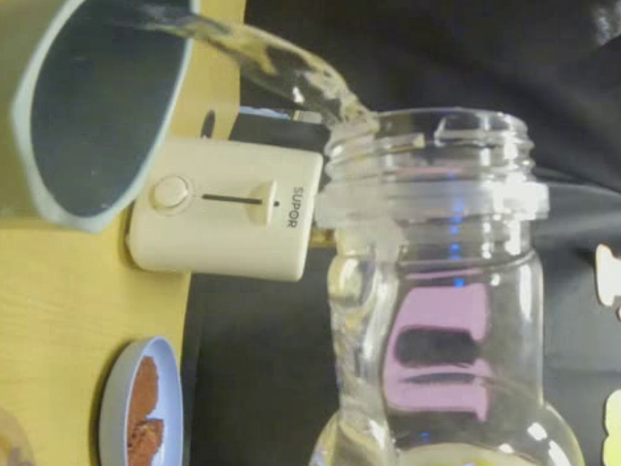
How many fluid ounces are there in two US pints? 32 fluid ounces
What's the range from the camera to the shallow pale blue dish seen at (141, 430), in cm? 32.1 cm.
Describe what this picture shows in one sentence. Clear liquid is being poured from a grey container into a clear bottle, with a cream toaster and a bowl of reddish-brown food on a light wooden surface behind.
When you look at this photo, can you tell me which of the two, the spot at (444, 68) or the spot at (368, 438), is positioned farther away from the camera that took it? The spot at (444, 68).
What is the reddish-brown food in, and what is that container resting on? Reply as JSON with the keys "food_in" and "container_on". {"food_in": "pale blue bowl", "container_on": "light wooden table"}
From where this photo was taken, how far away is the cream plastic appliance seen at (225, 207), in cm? 36.5 cm.
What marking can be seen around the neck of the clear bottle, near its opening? The neck has raised screw-thread ridges running around it.
